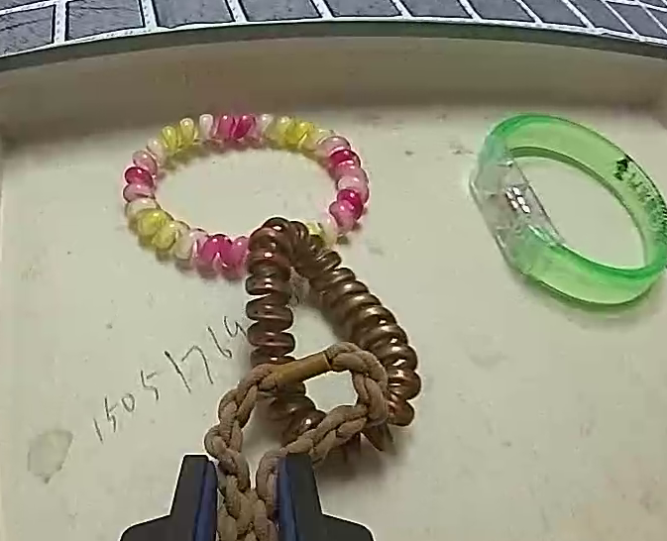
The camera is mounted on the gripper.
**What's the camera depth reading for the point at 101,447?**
133 mm

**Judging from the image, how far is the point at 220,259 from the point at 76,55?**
82 mm

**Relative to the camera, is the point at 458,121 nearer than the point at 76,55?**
no

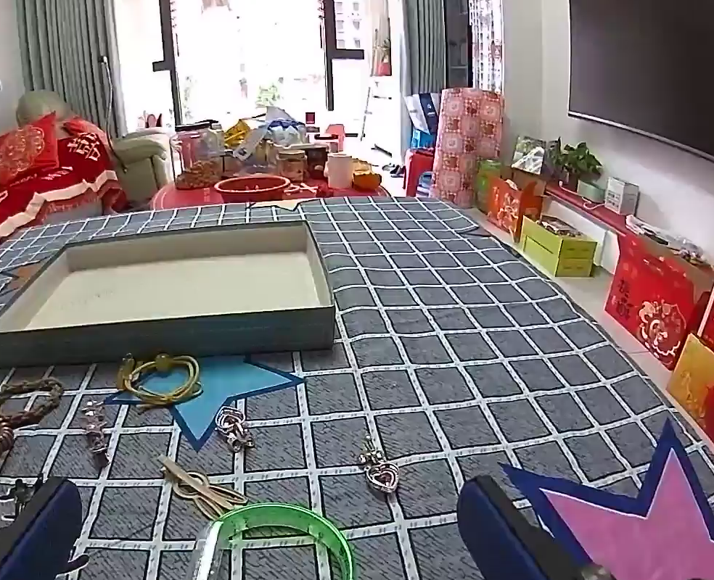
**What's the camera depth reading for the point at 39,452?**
208 mm

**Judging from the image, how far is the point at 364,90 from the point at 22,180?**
3840 mm

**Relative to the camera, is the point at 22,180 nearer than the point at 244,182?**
no

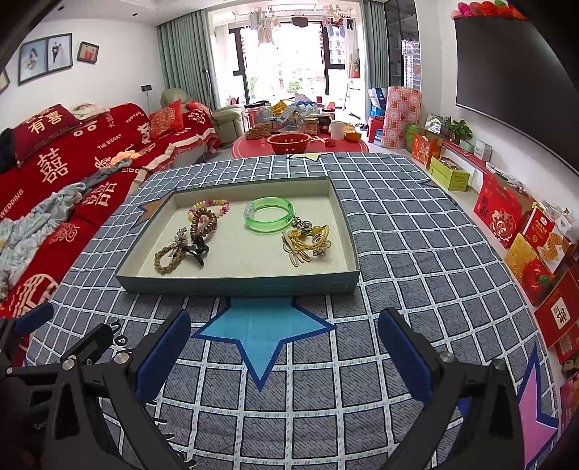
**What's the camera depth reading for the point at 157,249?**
302 mm

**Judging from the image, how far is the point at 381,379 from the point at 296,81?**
4910 mm

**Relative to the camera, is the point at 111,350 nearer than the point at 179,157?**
yes

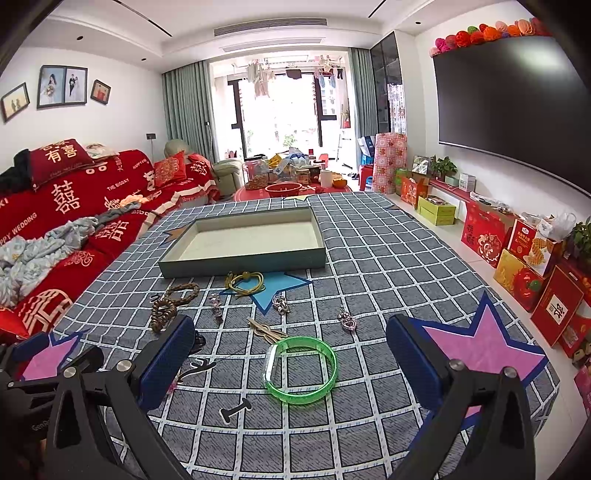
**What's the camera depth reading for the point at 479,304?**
230 mm

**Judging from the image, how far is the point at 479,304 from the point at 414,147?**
2845 mm

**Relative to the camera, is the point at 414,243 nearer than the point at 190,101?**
yes

